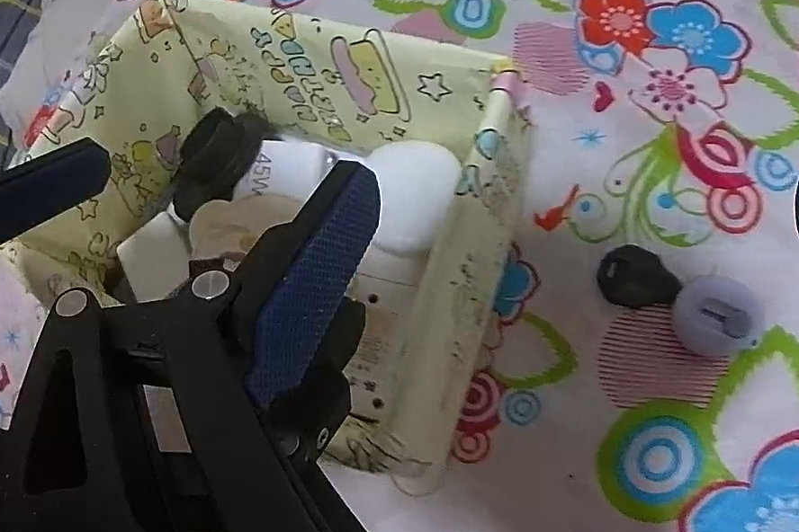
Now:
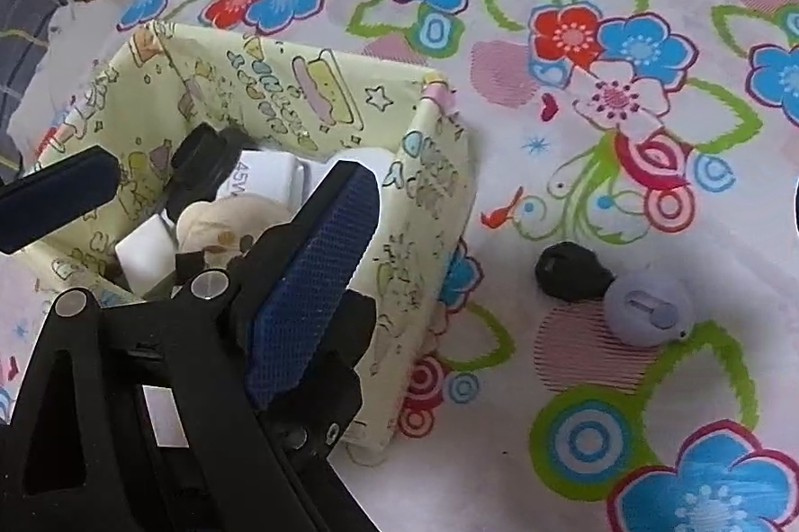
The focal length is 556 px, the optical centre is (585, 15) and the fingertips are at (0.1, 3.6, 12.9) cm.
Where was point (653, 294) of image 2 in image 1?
[724, 301]
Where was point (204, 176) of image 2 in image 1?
[221, 169]
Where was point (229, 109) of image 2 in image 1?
[248, 92]
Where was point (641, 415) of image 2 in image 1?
[713, 429]
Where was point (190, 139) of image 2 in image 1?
[202, 126]
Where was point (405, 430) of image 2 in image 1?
[458, 455]
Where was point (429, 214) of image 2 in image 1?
[496, 220]
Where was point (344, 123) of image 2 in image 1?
[387, 113]
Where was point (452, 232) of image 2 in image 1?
[507, 235]
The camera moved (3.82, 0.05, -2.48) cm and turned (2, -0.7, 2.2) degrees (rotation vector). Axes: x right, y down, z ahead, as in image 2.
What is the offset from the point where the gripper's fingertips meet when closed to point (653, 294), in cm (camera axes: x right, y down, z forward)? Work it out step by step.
Match in image 1: (724, 301)
Lens distortion: too large to triangulate
Depth by eye: about 23.9 cm
Right of the camera: about 3.2 cm
Down from the camera: about 13.3 cm
From the fingertips = (right, down, depth) - fingertips = (3.2, 13.3, 23.9) - (0.1, 3.6, 12.9) = (3.1, 9.7, 11.0) cm
Would closing now pinch that exact spot? no
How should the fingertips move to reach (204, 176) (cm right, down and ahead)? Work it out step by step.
Match in image 1: (221, 169)
Lens distortion: too large to triangulate
Depth by eye: about 23.8 cm
Right of the camera: about -20.5 cm
Down from the camera: about 8.7 cm
From the fingertips = (right, down, depth) - fingertips = (-20.5, 8.7, 23.8) - (0.1, 3.6, 12.9) = (-20.6, 5.1, 10.9) cm
Would closing now pinch that exact spot? no
